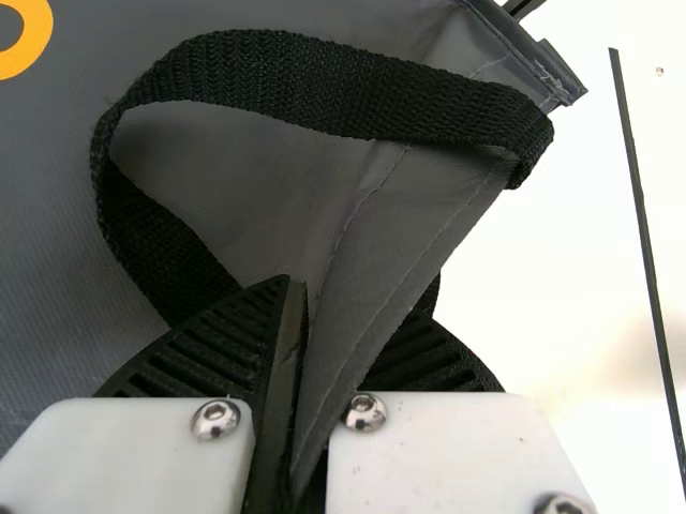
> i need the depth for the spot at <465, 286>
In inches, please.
Approximately 15.2 inches.
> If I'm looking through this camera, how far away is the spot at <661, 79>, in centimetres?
Around 54.2 centimetres.
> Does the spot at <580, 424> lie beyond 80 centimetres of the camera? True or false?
false
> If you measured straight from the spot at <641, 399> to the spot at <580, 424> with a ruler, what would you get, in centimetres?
Somewhere around 9.7 centimetres.
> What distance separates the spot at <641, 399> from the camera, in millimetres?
Its depth is about 460 millimetres.
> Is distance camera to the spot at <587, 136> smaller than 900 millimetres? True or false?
true
